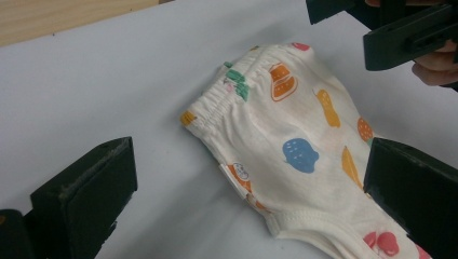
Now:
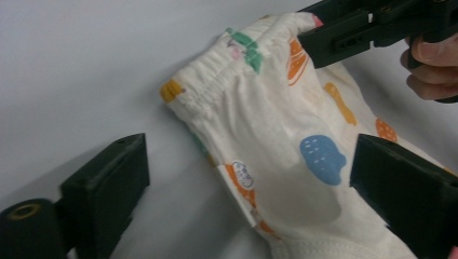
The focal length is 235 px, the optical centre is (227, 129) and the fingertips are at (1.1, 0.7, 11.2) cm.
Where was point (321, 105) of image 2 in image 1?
[304, 115]
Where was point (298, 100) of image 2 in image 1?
[282, 114]
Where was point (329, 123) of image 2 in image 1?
[310, 128]
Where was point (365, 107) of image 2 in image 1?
[352, 108]
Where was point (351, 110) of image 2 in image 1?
[337, 113]
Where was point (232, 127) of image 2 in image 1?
[230, 140]
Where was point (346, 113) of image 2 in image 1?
[331, 117]
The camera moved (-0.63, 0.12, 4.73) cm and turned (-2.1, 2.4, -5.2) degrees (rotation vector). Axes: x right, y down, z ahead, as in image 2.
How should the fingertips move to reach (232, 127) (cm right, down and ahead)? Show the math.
Same point in image 1: (230, 140)
Lens distortion: small
With the camera's turn undone = (230, 140) rotated by (2.1, -2.4, 5.2) degrees = (220, 131)
Parallax in x = 220 - 232 = -12 px
Pixels from centre = 220 - 227 = -7 px
Depth = (focal length * move right - pixels from centre * move ahead) / parallax = (235 * (-0.63) - (-7) * 4.73) / (-12) = (-148.05 - (-33.11)) / (-12) = -114.94 / (-12) = 9.6 cm
Right of the camera = (x - centre x) * depth / focal length = (232 - 227) * 9.6 / 235 = 0.2 cm
Down from the camera = (y - centre y) * depth / focal length = (127 - 129) * 9.6 / 235 = -0.1 cm
Offset = (right, down, depth) - fingertips = (0.2, -0.1, 9.6) - (1.1, 0.7, 11.2) = (-0.9, -0.8, -1.6) cm
Is that point where the fingertips would close? maybe
